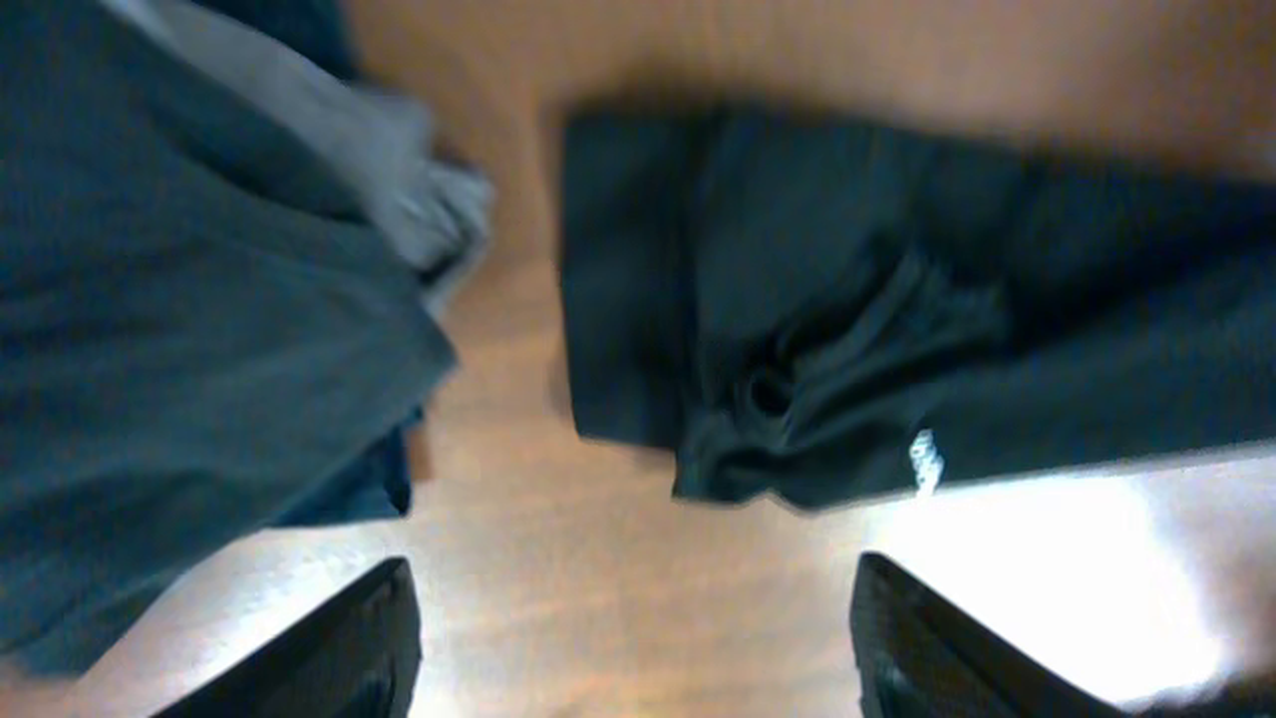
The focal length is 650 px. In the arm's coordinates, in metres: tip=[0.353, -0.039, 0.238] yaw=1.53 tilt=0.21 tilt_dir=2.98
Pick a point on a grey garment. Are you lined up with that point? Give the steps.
Grey garment: at (365, 128)
Going straight down, the gripper lands at: (627, 308)
Gap right in the picture ≈ -0.118 m
Gap up in the picture ≈ 0.084 m
Picture right, in the arm's axes = (cos(yaw), sin(yaw)) = (cos(1.53), sin(1.53)) = (0.041, 0.999)
Picture up, in the arm's axes = (-sin(yaw), cos(yaw)) = (-0.999, 0.041)
Move = gap right · picture right + gap up · picture up = -0.118 · (0.041, 0.999) + 0.084 · (-0.999, 0.041) = (-0.089, -0.114) m
New position = tip + move = (0.353, -0.039) + (-0.089, -0.114) = (0.264, -0.153) m
Distance to move = √((-0.089)² + (-0.114)²) = 0.145 m
Lined up (within 0.02 m)? 0.145 ≥ 0.02, so no
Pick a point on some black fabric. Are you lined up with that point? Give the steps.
Black fabric: at (858, 288)
Going straight down, the gripper lands at: (627, 308)
Gap right in the picture ≈ 0.110 m
Gap up in the picture ≈ 0.016 m
Picture right, in the arm's axes = (cos(yaw), sin(yaw)) = (cos(1.53), sin(1.53)) = (0.041, 0.999)
Picture up, in the arm's axes = (-sin(yaw), cos(yaw)) = (-0.999, 0.041)
Move = gap right · picture right + gap up · picture up = 0.110 · (0.041, 0.999) + 0.016 · (-0.999, 0.041) = (-0.011, 0.111) m
New position = tip + move = (0.353, -0.039) + (-0.011, 0.111) = (0.342, 0.072) m
Distance to move = √((-0.011)² + 0.111²) = 0.112 m
Lined up (within 0.02 m)? 0.112 ≥ 0.02, so no
